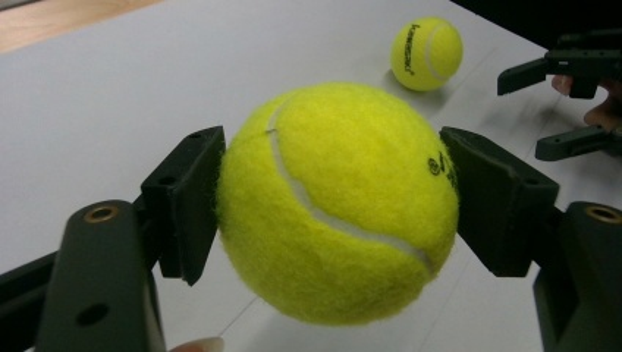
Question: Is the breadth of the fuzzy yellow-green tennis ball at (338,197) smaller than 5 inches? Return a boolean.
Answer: True

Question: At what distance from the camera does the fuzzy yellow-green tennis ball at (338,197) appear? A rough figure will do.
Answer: Its depth is about 6 centimetres.

